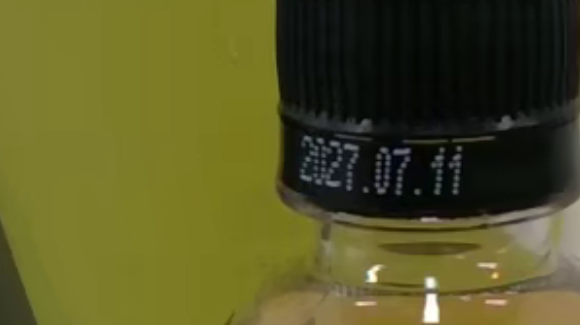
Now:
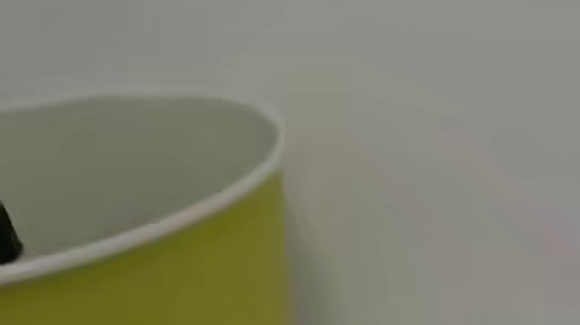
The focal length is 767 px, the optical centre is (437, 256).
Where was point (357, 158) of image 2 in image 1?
out of view
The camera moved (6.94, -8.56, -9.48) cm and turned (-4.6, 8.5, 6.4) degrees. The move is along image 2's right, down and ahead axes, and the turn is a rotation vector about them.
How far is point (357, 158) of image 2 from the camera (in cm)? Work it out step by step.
In image 1: out of view, so can't triangulate
Depth ~ 42.2 cm
